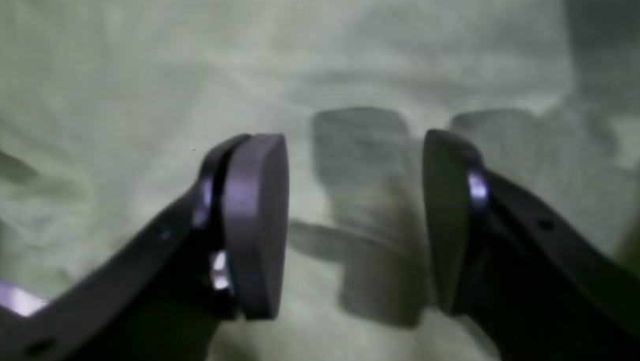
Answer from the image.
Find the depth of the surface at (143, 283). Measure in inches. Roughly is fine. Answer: Close to 3 in.
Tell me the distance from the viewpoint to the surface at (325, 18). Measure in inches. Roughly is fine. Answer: Roughly 7 in.
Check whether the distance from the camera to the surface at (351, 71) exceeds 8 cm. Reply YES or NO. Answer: YES
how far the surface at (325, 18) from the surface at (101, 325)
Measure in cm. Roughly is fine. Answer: I'd say 15 cm.
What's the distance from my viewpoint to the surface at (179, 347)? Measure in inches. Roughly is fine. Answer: Roughly 3 in.
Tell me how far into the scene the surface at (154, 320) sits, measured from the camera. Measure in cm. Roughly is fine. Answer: Around 7 cm.
